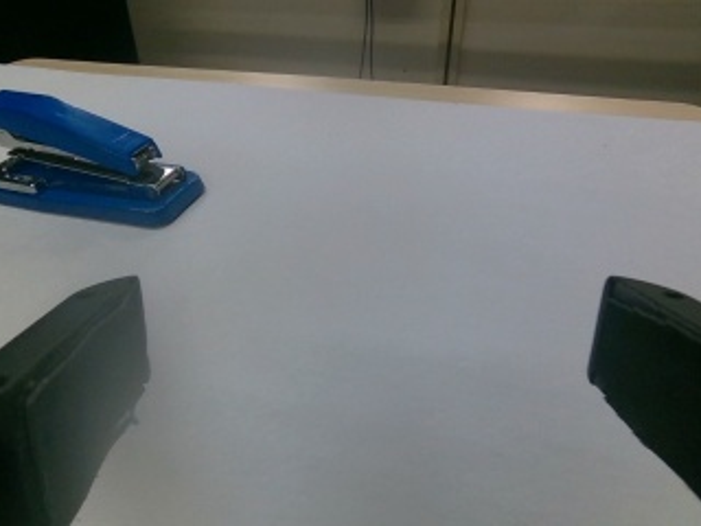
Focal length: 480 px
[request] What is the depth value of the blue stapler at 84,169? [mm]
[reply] 271mm.
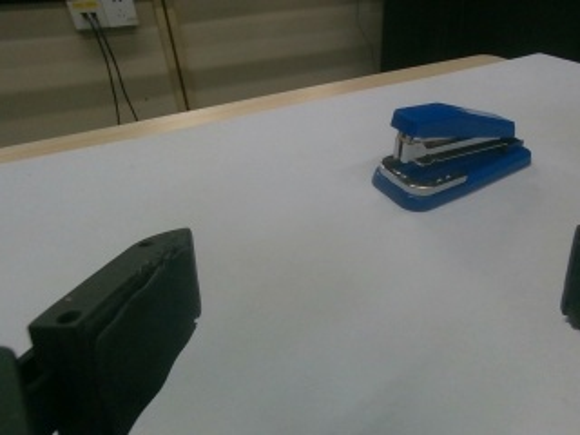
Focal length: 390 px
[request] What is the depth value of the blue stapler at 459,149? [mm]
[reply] 293mm.
